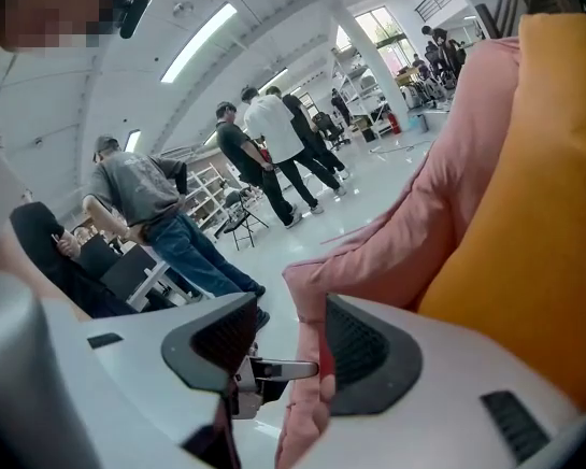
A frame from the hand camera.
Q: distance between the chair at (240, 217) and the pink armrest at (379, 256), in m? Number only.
2.34

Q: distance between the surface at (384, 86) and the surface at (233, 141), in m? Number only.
2.75

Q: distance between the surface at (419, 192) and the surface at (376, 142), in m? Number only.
3.23

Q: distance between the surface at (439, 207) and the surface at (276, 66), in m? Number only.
4.76

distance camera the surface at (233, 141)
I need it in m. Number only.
1.47

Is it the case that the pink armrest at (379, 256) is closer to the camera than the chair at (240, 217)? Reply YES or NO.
YES

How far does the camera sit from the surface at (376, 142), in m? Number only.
2.63

